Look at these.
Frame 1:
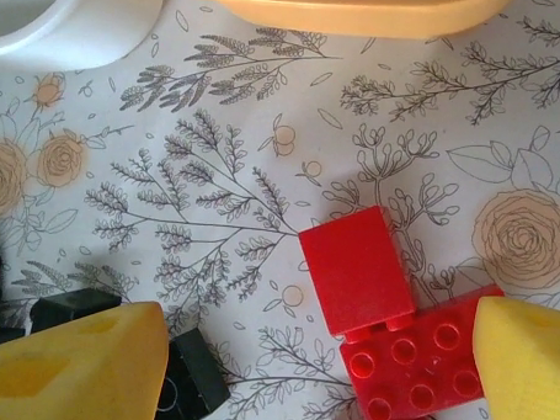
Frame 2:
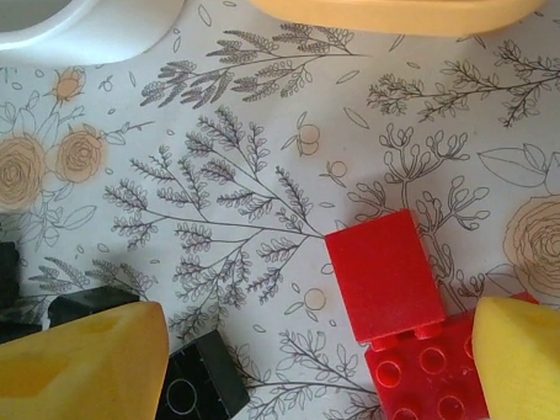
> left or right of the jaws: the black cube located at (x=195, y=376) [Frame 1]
left
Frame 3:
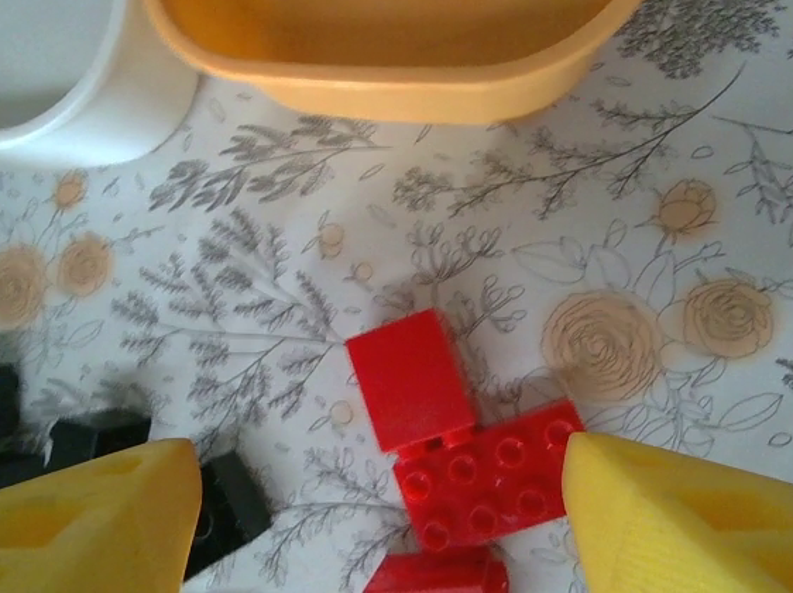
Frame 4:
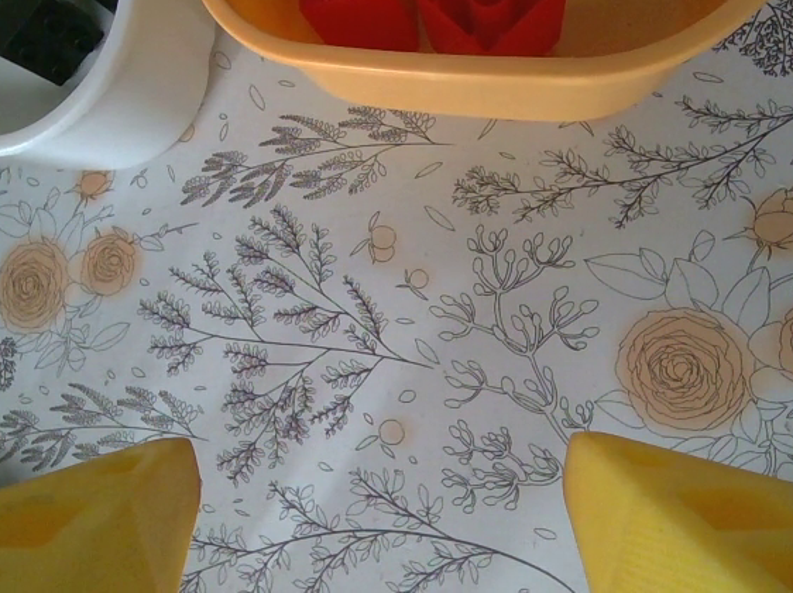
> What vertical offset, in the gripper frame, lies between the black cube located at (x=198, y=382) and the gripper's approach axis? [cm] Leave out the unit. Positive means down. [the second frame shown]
9.0
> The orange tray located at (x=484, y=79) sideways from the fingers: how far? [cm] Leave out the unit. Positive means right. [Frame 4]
2.6
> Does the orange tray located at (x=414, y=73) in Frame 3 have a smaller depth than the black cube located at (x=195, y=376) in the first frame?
yes
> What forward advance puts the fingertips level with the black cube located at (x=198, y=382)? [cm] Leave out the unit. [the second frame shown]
5.8
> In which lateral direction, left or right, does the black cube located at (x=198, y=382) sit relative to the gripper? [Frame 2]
left
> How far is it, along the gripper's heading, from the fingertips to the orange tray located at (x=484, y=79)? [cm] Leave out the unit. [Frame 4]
7.1
